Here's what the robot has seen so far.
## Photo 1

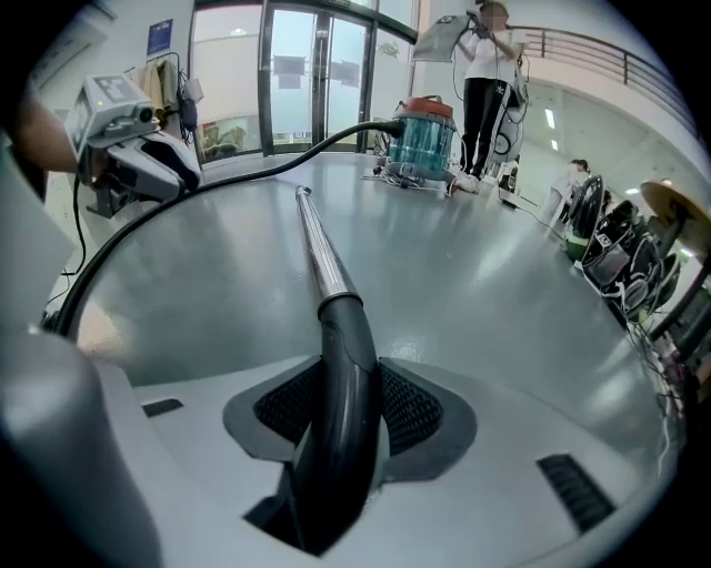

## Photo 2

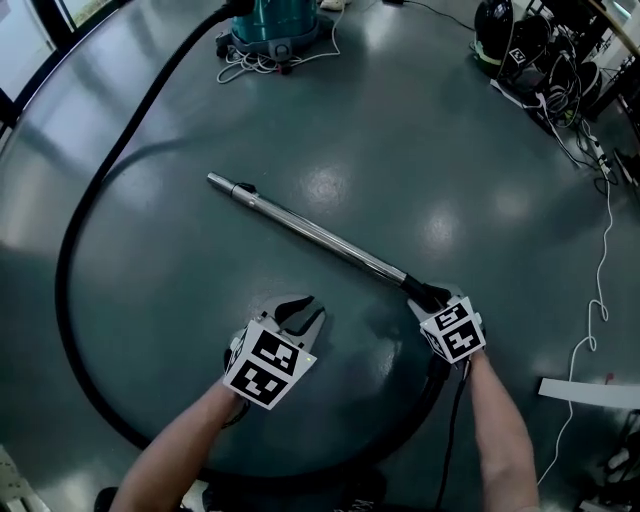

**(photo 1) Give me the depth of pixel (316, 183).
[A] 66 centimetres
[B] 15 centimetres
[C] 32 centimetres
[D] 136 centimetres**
[A]

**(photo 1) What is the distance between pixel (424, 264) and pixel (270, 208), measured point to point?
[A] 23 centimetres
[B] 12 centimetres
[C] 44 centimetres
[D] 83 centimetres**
[C]

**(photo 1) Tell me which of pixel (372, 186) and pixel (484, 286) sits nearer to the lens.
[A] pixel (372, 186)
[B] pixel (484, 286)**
[B]

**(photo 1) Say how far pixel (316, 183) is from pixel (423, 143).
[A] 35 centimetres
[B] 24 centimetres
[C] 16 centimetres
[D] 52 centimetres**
[D]

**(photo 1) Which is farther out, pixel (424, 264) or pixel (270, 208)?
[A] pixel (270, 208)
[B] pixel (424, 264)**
[A]

